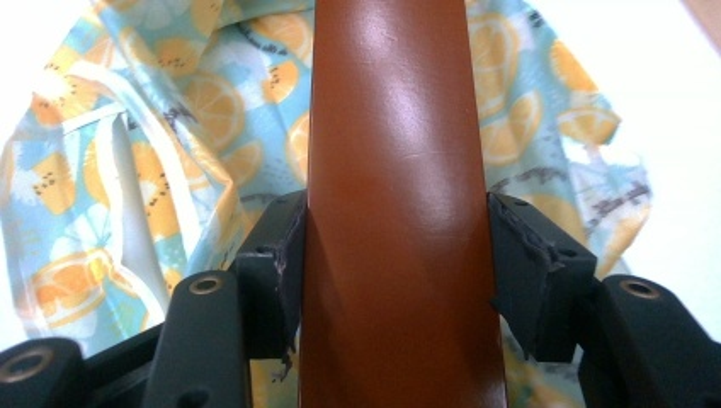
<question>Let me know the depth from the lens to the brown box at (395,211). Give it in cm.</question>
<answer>8.7 centimetres</answer>
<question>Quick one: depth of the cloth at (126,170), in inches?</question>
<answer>6.6 inches</answer>
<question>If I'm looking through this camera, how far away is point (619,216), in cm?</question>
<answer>13.7 centimetres</answer>
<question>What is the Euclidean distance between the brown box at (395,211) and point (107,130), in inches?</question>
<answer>6.4 inches</answer>
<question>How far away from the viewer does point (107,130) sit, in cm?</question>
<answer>17.7 centimetres</answer>
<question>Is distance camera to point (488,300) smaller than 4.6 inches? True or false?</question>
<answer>True</answer>
